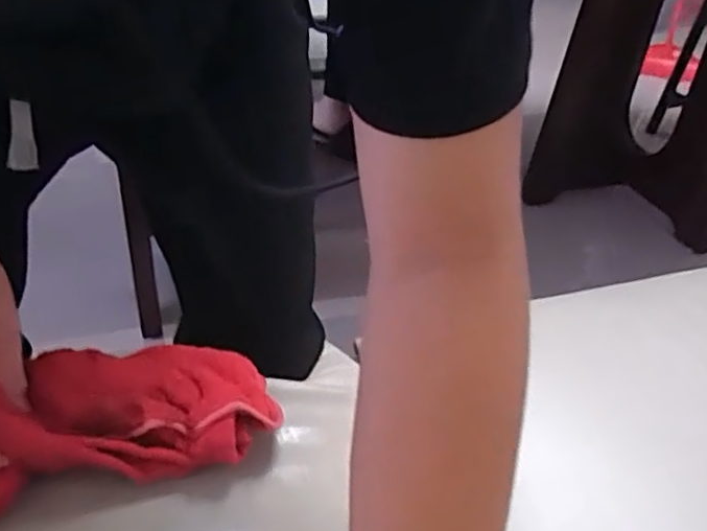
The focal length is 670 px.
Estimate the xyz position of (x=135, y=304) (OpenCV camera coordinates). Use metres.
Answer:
(-0.364, 0.065, 1.124)

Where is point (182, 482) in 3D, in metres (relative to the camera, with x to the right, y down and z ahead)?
(-0.109, 0.138, 0.429)

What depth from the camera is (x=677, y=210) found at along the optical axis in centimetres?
156.6

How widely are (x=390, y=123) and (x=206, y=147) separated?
0.819ft

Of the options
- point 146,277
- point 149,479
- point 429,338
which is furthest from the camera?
point 146,277

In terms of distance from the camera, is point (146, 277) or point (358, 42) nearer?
point (358, 42)

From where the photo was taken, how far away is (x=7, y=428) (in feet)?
1.25

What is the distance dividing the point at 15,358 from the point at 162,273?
73.2 centimetres

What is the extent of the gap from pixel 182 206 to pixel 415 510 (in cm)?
32.2

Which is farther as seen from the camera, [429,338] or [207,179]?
[207,179]

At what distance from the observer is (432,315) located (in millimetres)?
264

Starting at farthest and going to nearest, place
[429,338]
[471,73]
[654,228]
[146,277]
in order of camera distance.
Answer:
[654,228], [146,277], [429,338], [471,73]

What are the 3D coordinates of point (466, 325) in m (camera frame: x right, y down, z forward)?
(0.045, 0.024, 0.264)

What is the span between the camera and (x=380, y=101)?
0.25 metres

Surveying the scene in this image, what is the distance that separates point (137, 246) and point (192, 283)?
56.9 centimetres

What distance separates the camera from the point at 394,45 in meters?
0.24

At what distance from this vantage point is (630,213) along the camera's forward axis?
65.69 inches

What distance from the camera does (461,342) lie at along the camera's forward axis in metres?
0.27

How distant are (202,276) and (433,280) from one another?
317mm

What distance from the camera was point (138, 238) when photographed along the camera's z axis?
1.07 metres

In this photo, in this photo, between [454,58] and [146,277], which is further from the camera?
[146,277]

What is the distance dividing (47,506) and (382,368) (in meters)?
0.25

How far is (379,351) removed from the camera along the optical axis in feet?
0.92
